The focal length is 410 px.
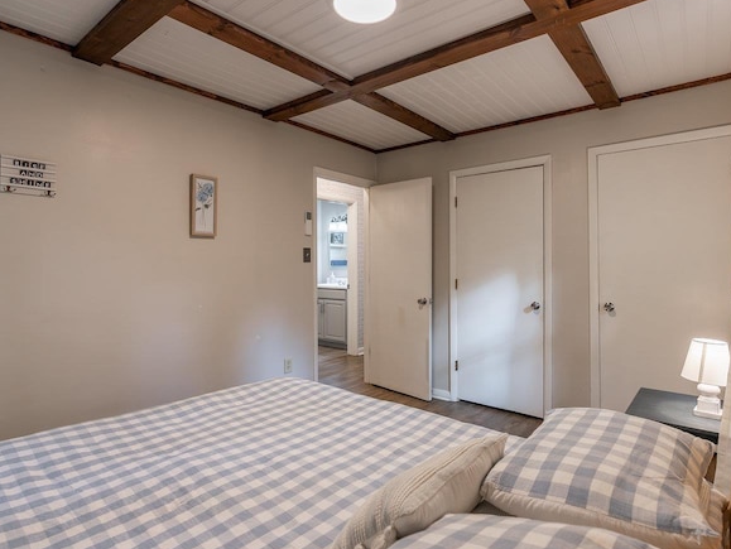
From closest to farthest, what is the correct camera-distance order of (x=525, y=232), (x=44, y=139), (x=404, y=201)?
(x=44, y=139) < (x=525, y=232) < (x=404, y=201)

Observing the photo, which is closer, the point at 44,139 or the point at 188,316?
the point at 44,139

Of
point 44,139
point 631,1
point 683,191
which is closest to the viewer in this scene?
point 631,1

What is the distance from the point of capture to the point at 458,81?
2554 mm

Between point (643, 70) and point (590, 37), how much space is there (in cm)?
61

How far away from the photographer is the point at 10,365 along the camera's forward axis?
6.83ft

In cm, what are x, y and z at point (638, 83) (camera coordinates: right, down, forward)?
(176, -123, 257)

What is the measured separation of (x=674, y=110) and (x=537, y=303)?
5.25 feet

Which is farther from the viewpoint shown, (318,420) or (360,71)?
(360,71)

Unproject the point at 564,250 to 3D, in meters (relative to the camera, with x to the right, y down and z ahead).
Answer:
(1.53, -0.19, 3.11)

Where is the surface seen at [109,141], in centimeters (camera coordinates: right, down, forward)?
(-148, -77, 238)

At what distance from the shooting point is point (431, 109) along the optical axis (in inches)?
119

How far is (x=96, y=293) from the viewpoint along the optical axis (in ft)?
7.70

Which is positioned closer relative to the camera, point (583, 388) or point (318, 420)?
point (318, 420)

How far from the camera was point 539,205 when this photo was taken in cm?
322

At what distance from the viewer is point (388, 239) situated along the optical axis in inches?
161

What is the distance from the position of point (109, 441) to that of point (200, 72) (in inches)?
81.5

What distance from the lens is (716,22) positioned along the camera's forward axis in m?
1.88

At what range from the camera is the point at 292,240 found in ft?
11.1

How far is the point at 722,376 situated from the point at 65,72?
11.7 feet

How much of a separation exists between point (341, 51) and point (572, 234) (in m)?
2.12

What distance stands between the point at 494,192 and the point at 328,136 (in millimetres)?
1550

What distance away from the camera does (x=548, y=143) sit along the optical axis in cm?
317
